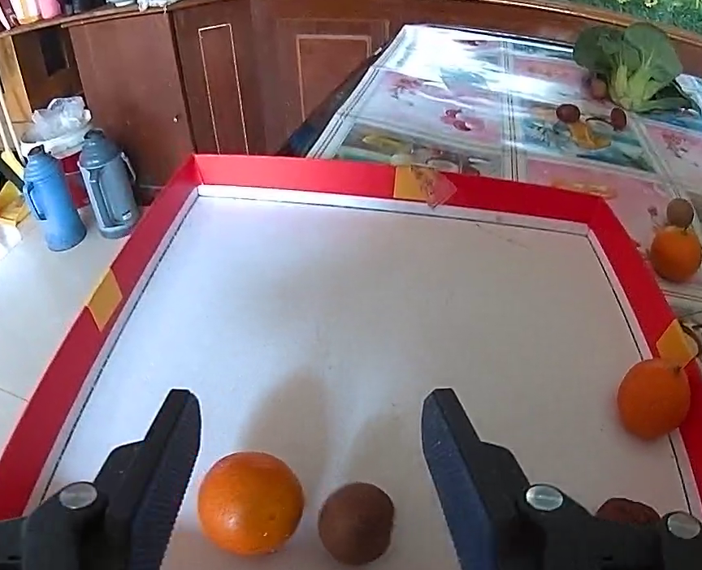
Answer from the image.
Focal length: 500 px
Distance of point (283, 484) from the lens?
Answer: about 13.6 cm
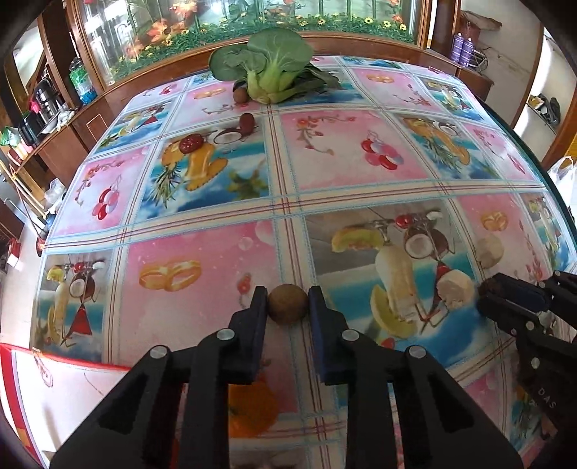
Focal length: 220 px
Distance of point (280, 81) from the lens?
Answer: about 21.8 cm
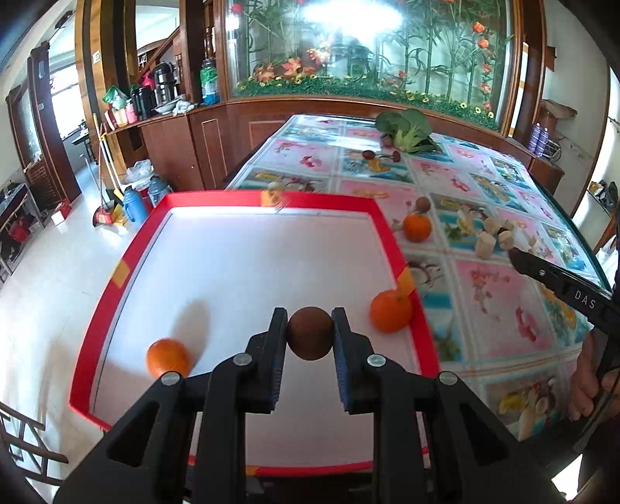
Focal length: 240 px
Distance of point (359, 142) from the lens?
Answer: about 48.9 cm
